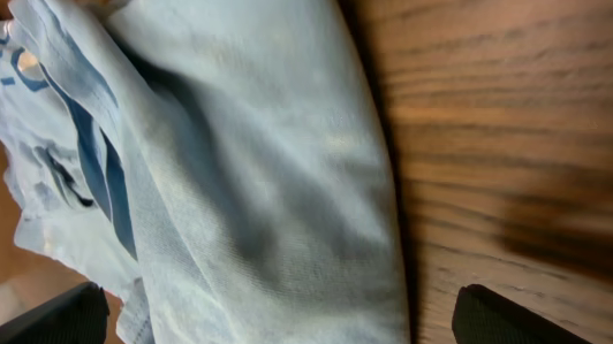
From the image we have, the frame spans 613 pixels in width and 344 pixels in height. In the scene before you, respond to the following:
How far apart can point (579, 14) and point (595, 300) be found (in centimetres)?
7.0

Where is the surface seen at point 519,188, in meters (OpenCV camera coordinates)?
(0.056, 0.004, 0.102)

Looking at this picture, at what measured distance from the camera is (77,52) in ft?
0.497

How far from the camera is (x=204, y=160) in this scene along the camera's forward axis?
0.139 metres

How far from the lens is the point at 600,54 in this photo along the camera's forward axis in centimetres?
8.4

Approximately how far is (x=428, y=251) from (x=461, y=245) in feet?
0.037

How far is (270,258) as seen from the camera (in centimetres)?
13.4

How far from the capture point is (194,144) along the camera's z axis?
0.458ft

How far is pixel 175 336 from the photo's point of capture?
0.567 feet

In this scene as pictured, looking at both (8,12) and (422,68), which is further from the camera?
(8,12)

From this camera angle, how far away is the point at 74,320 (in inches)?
3.05

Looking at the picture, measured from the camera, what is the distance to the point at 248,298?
0.136 m

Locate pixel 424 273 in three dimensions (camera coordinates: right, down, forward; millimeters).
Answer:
(39, 34, 128)

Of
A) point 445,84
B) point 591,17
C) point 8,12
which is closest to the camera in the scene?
point 591,17

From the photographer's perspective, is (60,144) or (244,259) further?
(60,144)

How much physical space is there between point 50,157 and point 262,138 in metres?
0.248

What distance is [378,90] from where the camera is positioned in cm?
11.7

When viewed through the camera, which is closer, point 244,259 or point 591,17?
point 591,17

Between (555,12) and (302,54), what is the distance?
0.206 feet

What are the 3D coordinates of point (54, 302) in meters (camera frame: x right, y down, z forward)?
(-0.053, 0.028, 0.075)

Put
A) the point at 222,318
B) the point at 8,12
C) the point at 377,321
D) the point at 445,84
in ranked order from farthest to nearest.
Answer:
1. the point at 8,12
2. the point at 222,318
3. the point at 377,321
4. the point at 445,84

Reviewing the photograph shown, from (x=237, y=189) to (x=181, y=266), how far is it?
48 millimetres

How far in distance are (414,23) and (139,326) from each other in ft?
0.663
